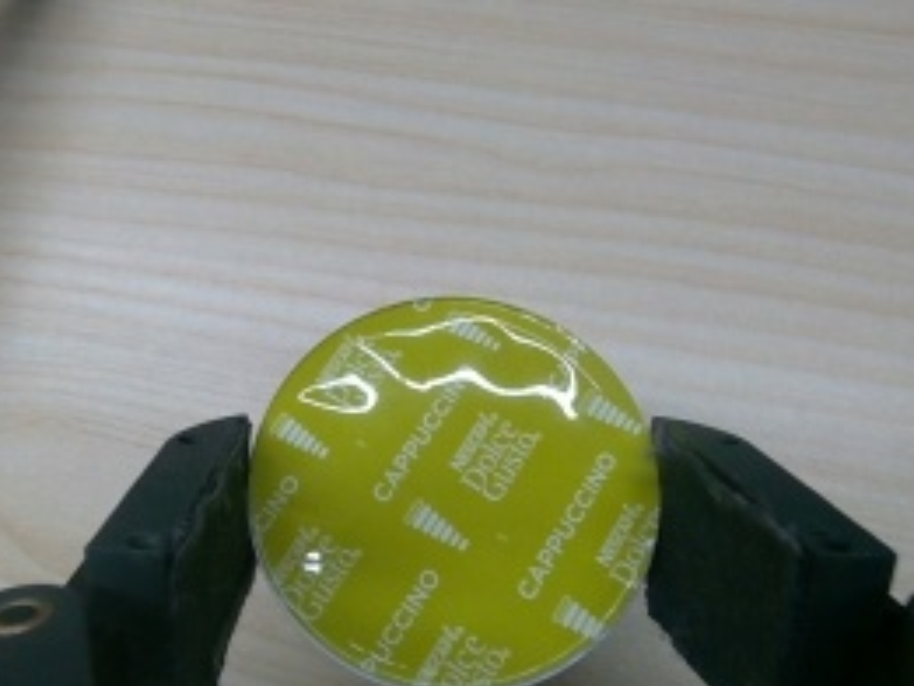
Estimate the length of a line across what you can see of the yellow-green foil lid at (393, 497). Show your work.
Actual span ≈ 4.7 cm
Opposite edges: (250, 497), (656, 497)
Span in pixels = 656 - 250 = 406 px
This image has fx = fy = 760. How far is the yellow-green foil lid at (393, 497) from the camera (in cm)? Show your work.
Depth = focal length * actual span / span in pixels = 760 * 4.7 / 406 = 8.8 cm
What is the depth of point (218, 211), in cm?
18.3
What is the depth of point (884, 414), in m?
0.148
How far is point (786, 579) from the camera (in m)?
0.067
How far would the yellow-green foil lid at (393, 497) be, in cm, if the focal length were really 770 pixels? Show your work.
Depth = focal length * actual span / span in pixels = 770 * 4.7 / 406 = 8.9 cm
